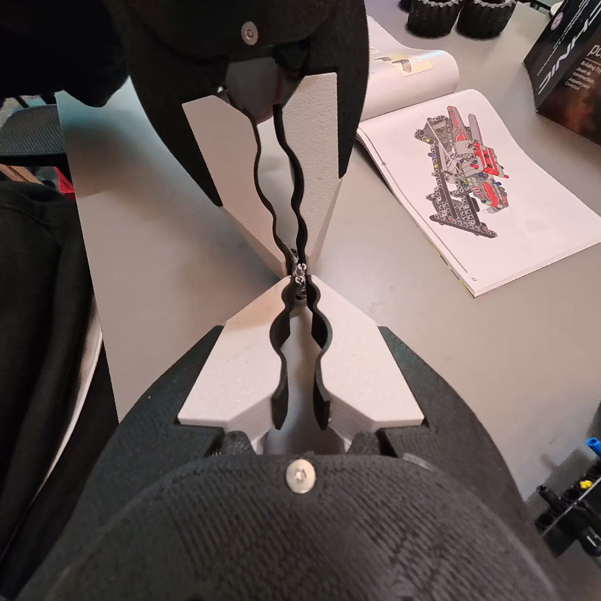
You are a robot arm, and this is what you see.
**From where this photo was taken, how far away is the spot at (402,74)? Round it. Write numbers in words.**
Twenty-four centimetres.

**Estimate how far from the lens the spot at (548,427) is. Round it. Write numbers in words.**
Fourteen centimetres.

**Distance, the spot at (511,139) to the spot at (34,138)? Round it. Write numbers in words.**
Fifty-two centimetres.

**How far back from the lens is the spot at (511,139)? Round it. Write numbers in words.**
Twenty-two centimetres.

